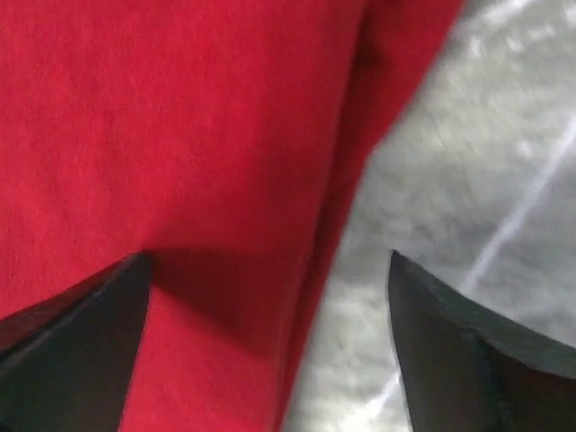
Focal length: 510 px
[request] what is distance of the surface at (x=102, y=318) to the camera
(in centimeters) Roughly is fine.
[reply] 11 cm
[request] Is the surface at (x=300, y=338) nearer to the camera than the surface at (x=99, y=342), or the other way round?
[reply] The surface at (x=99, y=342)
[request] Which sits in front relative to the camera, the surface at (x=260, y=296) or the surface at (x=561, y=31)?
[reply] The surface at (x=561, y=31)
[request] What is the distance between the camera and the surface at (x=319, y=408), in centimeters? Roughly is fine.
[reply] 18 cm
[request] Please give distance of the surface at (x=300, y=338) from the surface at (x=334, y=26). (in centimeters) Roughly is fine.
[reply] 10 cm
[request] Let me know whether the surface at (x=334, y=26) is farther from the camera than 5.8 cm. Reply YES or NO.
[reply] YES
